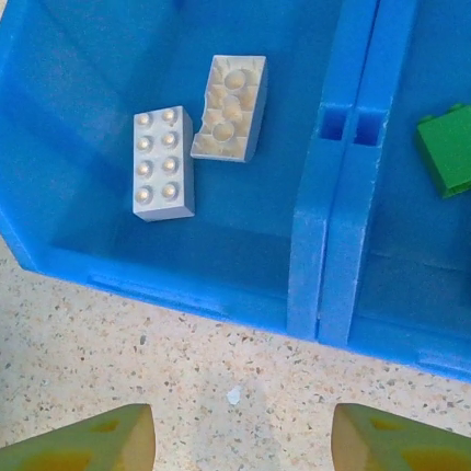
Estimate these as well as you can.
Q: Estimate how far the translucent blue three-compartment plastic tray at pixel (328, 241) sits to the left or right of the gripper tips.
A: right 1 inch
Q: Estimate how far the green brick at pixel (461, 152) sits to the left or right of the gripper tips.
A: right 4 inches
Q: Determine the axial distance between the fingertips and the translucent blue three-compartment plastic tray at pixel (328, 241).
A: 2 inches
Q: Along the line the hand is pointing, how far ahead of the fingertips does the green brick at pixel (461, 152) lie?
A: 6 inches
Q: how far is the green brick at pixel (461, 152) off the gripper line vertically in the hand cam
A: up 1 inch
